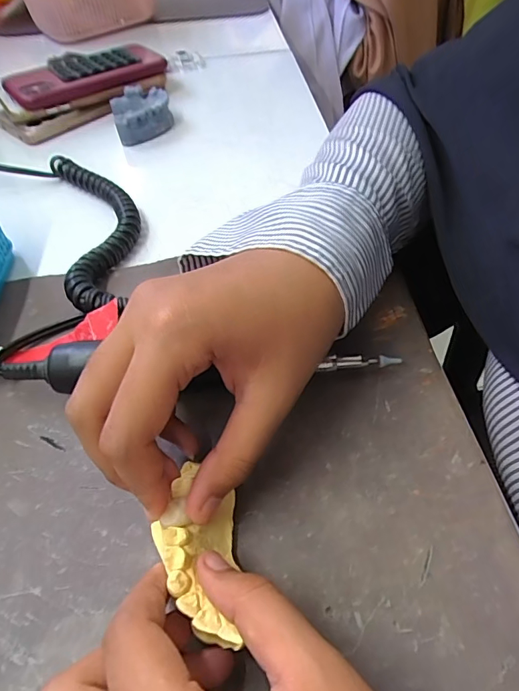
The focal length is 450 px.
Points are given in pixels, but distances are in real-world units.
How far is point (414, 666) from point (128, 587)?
110mm

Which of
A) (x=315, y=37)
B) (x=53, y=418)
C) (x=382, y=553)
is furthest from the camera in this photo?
(x=315, y=37)

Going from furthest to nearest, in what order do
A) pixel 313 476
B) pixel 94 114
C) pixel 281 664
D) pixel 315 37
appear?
pixel 315 37 > pixel 94 114 > pixel 313 476 > pixel 281 664

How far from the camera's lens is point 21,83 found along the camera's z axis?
415 millimetres

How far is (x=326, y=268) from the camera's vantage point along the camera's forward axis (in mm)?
174

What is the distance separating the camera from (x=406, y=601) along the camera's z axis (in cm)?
17.1

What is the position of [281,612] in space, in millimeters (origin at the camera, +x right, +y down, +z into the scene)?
(7, 82, 138)

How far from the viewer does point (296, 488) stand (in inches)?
7.91

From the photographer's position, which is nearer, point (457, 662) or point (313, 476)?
point (457, 662)

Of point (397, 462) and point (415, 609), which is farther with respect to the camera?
point (397, 462)

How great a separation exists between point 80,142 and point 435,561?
446mm

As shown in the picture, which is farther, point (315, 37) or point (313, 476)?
point (315, 37)

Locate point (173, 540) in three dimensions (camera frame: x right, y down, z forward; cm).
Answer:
(-3.2, 7.2, 16.5)

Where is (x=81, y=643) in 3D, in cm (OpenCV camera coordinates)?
(-6.6, 11.1, 16.7)

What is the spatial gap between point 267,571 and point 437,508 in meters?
0.08

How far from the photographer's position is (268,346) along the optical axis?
6.27 inches

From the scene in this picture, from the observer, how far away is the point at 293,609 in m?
0.14

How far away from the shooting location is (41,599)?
17.7cm

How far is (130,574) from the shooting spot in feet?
0.60

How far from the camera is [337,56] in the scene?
2.407 ft

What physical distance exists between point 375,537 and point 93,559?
4.61 inches

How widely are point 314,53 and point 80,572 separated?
0.81 metres

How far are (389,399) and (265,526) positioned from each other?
8.9 cm
